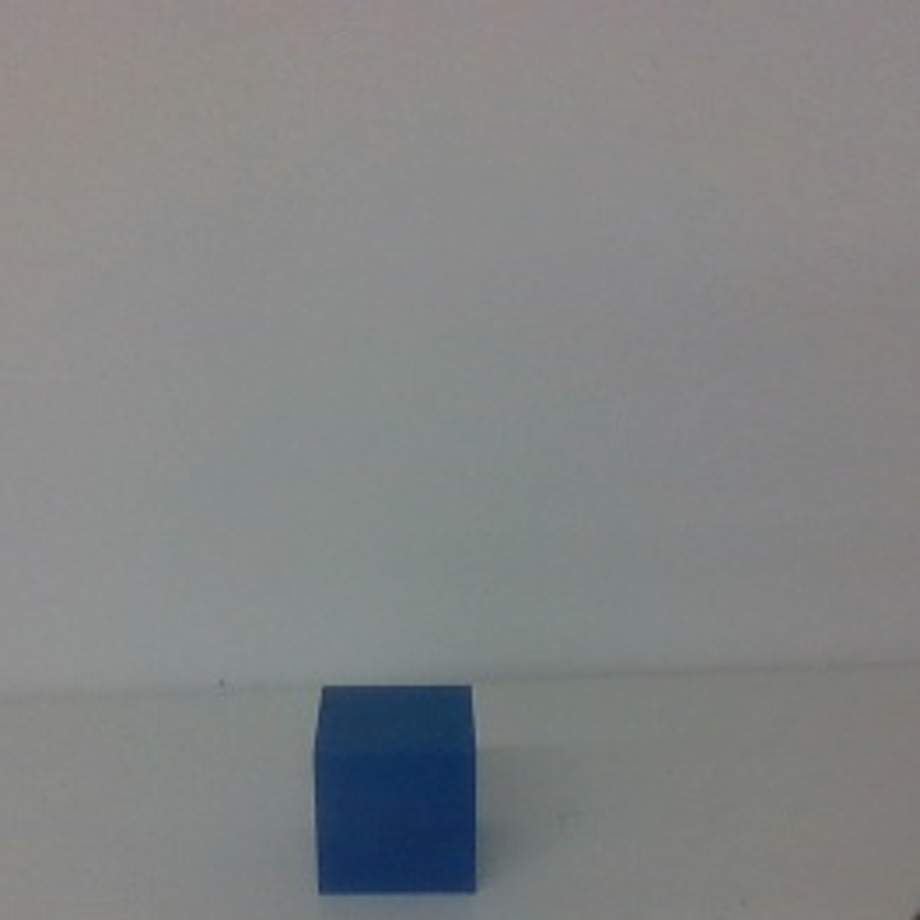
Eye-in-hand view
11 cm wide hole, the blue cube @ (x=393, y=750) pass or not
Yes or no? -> yes
